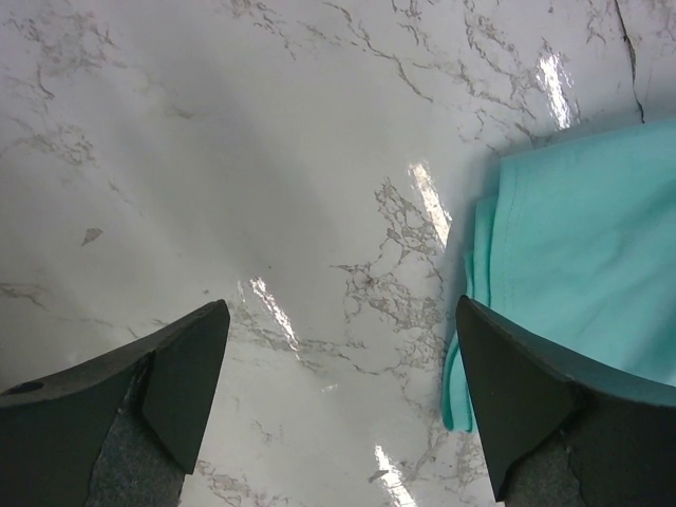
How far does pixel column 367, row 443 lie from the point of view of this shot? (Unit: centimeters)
26.8
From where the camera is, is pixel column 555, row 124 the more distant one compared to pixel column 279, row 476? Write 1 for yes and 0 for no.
0
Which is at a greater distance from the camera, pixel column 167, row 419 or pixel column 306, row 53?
pixel column 306, row 53
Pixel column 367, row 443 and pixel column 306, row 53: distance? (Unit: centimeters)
23.3
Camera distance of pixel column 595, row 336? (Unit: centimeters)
26.5
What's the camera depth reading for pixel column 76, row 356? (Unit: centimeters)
22.1
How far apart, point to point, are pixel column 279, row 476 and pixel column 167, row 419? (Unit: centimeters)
19.7
